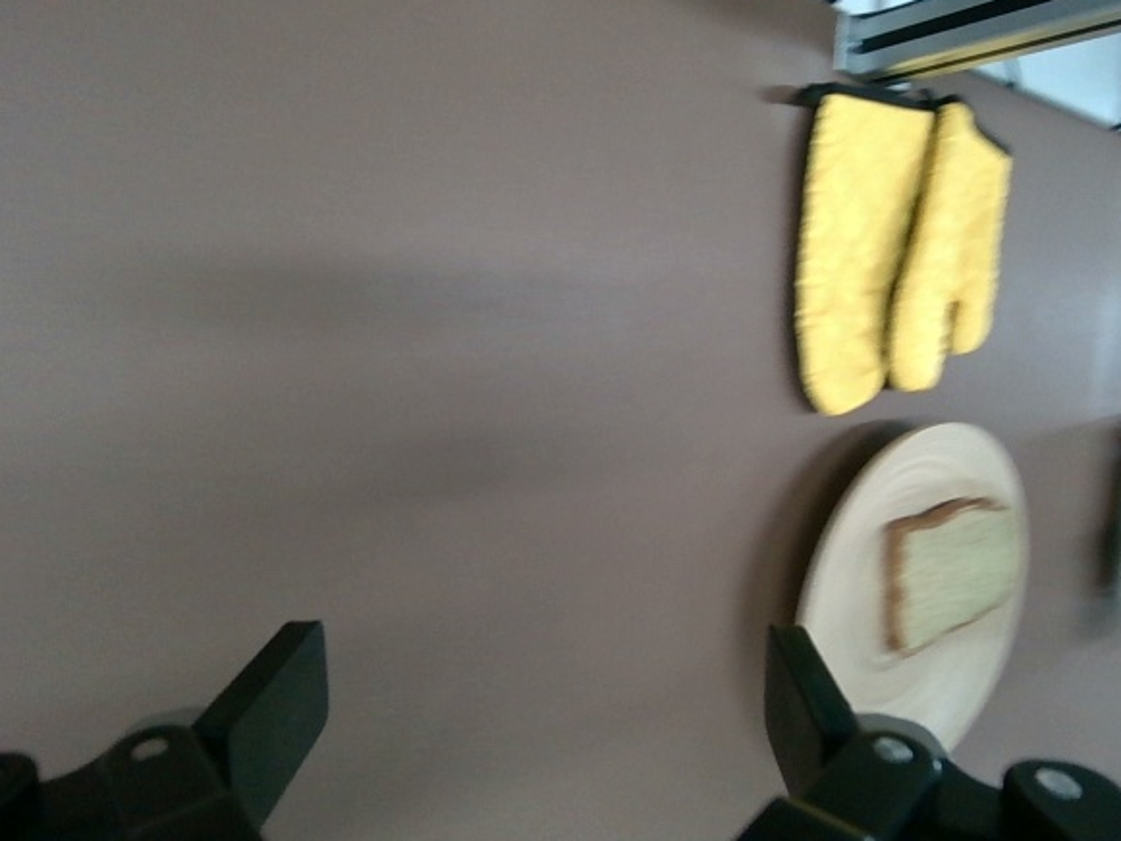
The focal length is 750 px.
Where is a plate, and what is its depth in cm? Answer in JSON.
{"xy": [936, 687], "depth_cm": 66.9}
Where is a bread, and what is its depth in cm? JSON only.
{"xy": [954, 556], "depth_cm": 62.8}
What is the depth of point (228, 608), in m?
0.344
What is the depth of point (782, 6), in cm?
49.9
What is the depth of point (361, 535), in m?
0.377
